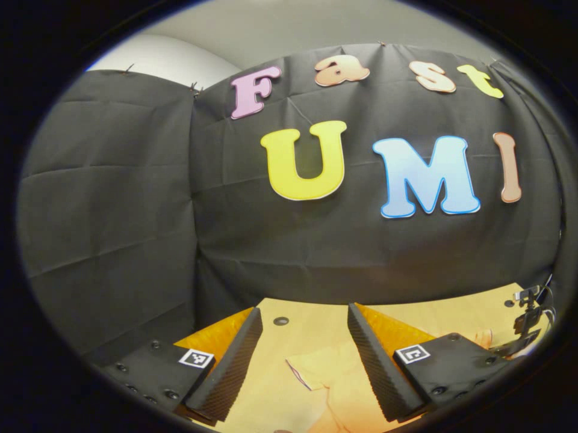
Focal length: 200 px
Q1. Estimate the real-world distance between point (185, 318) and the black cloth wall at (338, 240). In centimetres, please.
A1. about 93.6 cm

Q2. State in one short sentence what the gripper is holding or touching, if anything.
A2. The gripper is open and isn't holding anything.

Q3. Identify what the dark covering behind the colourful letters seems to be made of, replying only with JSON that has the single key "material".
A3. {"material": "fabric"}

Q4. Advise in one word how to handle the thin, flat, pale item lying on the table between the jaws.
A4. Gently

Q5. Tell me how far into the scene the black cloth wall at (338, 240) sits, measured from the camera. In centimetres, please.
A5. about 70.9 cm

